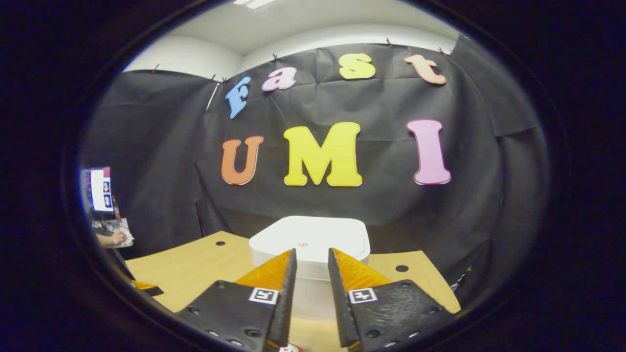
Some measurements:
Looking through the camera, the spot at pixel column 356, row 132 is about 23.9 inches away.
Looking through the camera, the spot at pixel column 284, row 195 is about 28.4 inches away.
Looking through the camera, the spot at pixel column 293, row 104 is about 27.9 inches away.
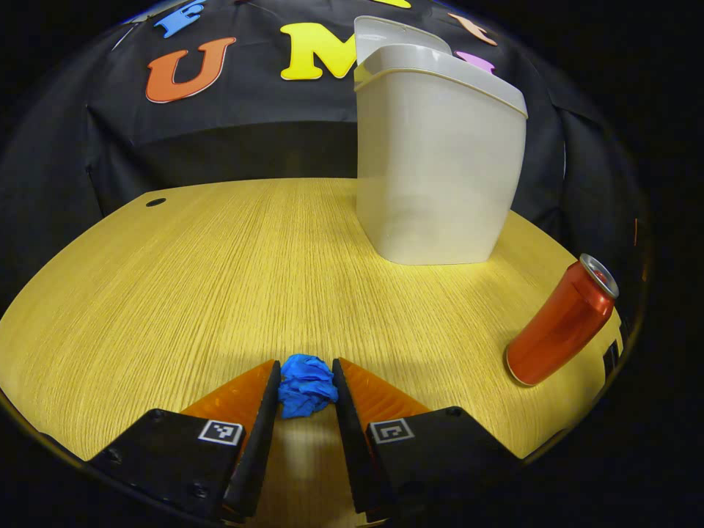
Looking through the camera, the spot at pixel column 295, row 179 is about 21.1 inches away.
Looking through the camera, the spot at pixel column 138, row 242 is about 9.2 inches away.
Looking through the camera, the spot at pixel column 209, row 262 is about 8.5 inches away.
